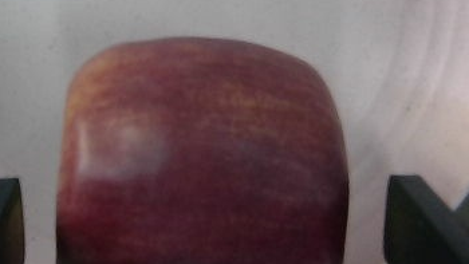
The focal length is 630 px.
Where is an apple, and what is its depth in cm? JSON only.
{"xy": [203, 221], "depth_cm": 12.4}
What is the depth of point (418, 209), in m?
0.127
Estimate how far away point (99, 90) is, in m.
0.140
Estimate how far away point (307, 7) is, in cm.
18.5
